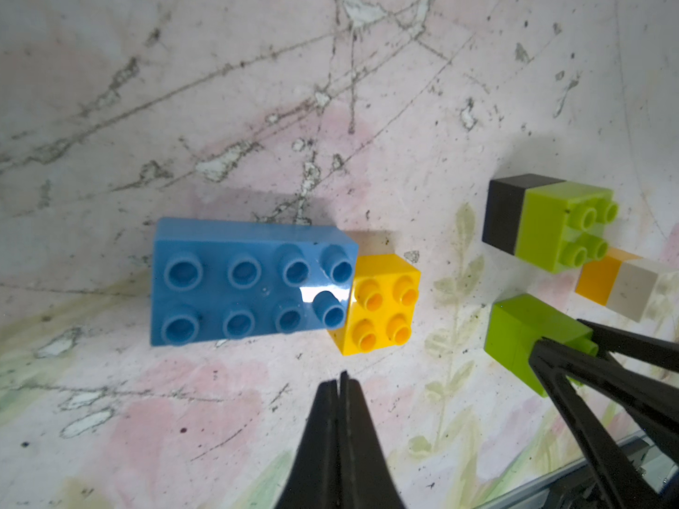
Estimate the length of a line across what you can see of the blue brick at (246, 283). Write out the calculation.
True size: about 6.1 cm
Edges: (152, 281), (351, 287)
Apparent size = sqrt((351 - 152)^2 + (287 - 281)^2) = 199 px
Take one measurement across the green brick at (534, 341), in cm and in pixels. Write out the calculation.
True size: about 4.2 cm
Edges: (511, 371), (559, 311)
Apparent size = sqrt((559 - 511)^2 + (371 - 311)^2) = 77 px
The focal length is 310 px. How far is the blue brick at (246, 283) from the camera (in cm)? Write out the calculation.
Depth = focal length * true size / apparent size = 310 * 6.1 / 199 = 9.5 cm
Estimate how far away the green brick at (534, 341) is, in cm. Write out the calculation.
Depth = focal length * true size / apparent size = 310 * 4.2 / 77 = 16.9 cm
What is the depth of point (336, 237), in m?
0.11
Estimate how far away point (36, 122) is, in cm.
8.0
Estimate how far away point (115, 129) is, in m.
0.09
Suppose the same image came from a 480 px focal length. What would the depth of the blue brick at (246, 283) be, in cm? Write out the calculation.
Depth = focal length * true size / apparent size = 480 * 6.1 / 199 = 14.7 cm
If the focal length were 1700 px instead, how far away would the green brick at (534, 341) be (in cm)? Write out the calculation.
Depth = focal length * true size / apparent size = 1700 * 4.2 / 77 = 92.7 cm
